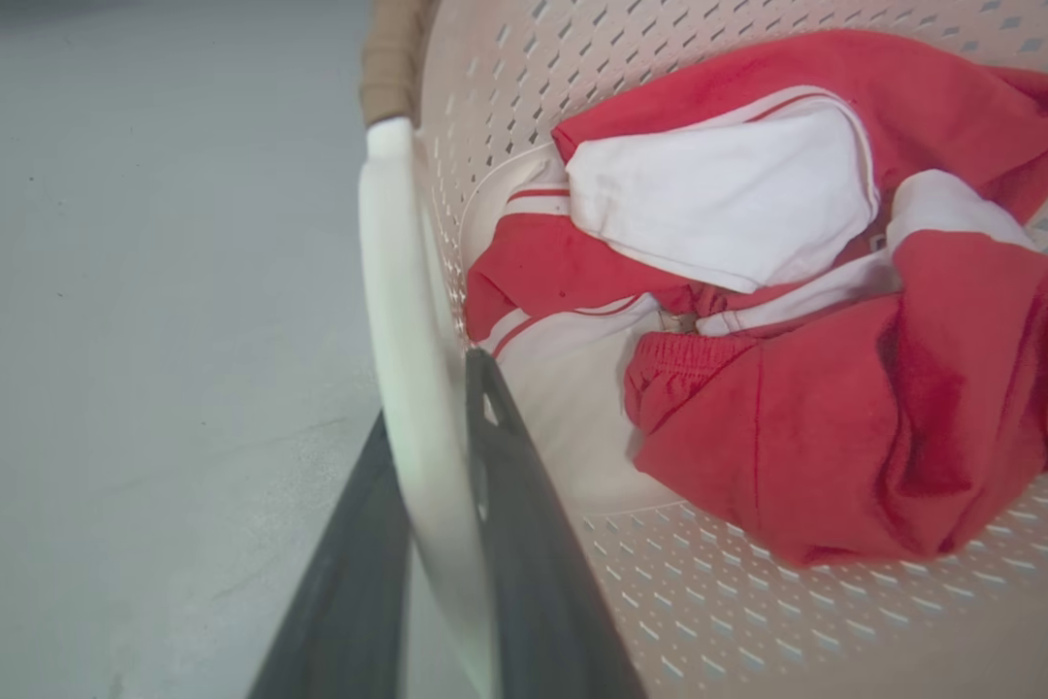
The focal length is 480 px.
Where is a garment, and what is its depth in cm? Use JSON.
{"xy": [732, 200], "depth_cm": 22.9}
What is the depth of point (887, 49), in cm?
21.4
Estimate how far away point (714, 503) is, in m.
0.227
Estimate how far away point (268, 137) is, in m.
0.300
